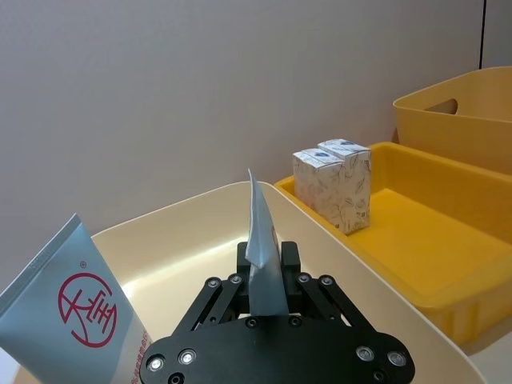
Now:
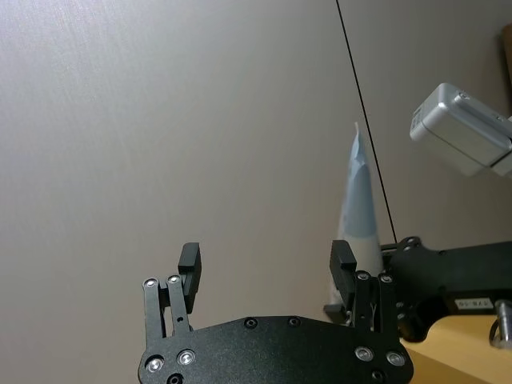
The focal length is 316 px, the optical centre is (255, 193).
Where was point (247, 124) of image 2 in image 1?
out of view
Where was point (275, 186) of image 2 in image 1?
out of view
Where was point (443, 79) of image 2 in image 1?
out of view
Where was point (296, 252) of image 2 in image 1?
[358, 24]
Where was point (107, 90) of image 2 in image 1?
out of view
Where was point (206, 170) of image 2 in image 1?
out of view
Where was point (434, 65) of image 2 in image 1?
out of view
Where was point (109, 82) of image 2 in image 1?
out of view
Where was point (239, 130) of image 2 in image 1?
out of view
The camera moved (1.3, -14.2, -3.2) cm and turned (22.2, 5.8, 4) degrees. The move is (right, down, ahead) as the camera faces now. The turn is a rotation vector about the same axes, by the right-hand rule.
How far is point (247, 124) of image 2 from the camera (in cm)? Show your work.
In image 1: out of view, so can't triangulate
Depth ≈ 45.2 cm
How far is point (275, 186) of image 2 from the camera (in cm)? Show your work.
In image 1: out of view, so can't triangulate
Depth ≈ 46.9 cm
